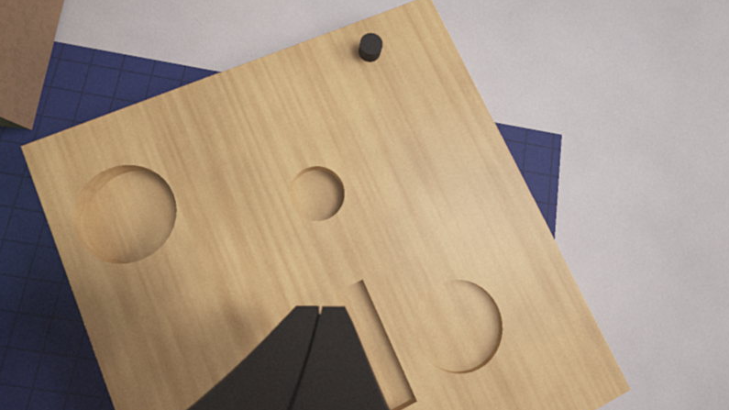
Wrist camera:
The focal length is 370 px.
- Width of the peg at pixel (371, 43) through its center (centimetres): 1.0cm
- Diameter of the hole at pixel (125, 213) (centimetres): 3.9cm
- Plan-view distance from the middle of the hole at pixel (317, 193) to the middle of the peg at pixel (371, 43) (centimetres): 6.8cm
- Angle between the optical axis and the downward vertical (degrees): 10°
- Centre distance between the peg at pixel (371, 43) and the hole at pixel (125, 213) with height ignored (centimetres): 12.2cm
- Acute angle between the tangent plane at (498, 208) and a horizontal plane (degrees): 0°
